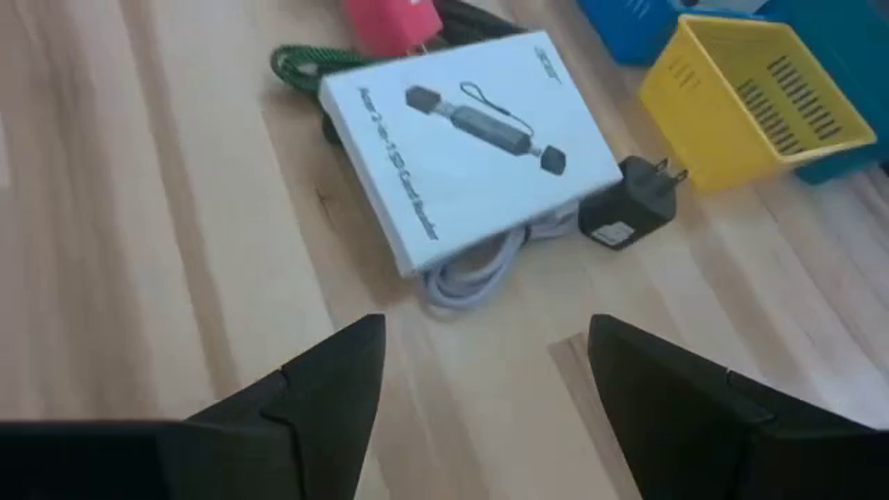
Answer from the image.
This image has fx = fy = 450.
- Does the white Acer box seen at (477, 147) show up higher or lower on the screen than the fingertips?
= Higher.
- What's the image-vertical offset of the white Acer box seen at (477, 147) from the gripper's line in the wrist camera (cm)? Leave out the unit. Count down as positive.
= -3.0
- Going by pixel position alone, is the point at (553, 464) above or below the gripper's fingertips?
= Below.
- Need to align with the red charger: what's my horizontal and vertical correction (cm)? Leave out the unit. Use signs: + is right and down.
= (-3.5, -8.2)
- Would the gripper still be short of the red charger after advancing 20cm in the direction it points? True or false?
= False.
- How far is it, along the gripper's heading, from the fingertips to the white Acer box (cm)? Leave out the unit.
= 9.9
